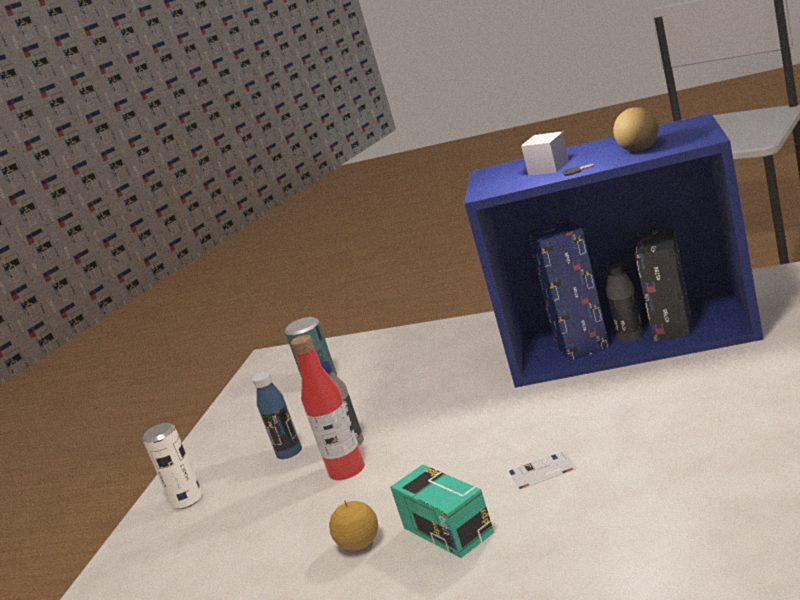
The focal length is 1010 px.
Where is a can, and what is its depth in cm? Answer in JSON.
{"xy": [172, 465], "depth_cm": 157.6}
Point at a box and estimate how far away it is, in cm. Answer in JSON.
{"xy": [442, 510], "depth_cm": 126.9}
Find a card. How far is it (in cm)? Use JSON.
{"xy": [542, 469], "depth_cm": 141.8}
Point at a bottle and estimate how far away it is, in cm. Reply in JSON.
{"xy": [327, 414], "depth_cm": 150.7}
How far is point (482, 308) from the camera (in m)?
3.634
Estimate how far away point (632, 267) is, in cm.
173.6
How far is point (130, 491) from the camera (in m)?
3.106
